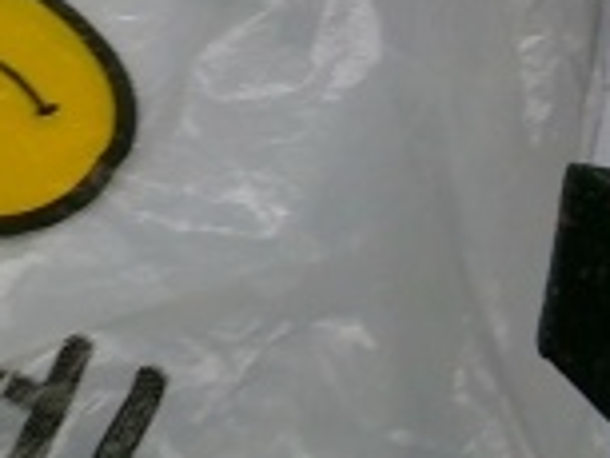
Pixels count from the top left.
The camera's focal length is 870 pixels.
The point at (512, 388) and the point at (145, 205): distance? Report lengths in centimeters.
8.9 cm
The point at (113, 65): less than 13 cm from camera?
no
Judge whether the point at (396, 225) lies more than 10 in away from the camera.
no
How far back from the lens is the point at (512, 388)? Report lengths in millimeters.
203 mm
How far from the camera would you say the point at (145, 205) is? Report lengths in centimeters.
20.8 cm
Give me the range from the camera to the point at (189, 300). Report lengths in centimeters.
19.7 cm
